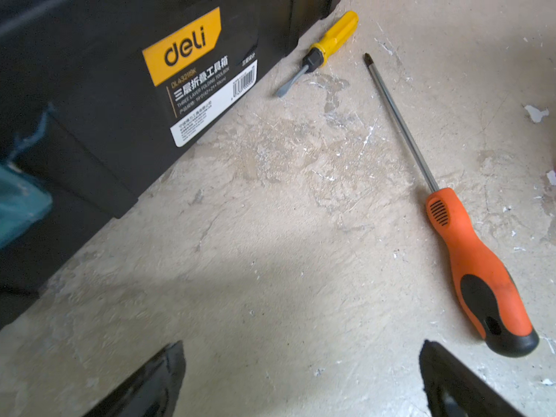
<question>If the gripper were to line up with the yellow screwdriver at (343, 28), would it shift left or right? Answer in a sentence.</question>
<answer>In this image, the yellow screwdriver at (343, 28) sits on the gripper's right.</answer>
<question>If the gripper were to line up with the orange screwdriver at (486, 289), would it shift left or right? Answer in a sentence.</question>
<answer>In this image, the orange screwdriver at (486, 289) sits on the gripper's right.</answer>
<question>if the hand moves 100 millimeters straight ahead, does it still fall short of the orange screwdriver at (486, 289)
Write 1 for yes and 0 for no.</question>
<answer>0</answer>
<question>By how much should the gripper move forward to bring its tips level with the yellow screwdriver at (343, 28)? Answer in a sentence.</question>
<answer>The forward distance from the fingertips along the tool axis to the yellow screwdriver at (343, 28) is 22 centimeters.</answer>
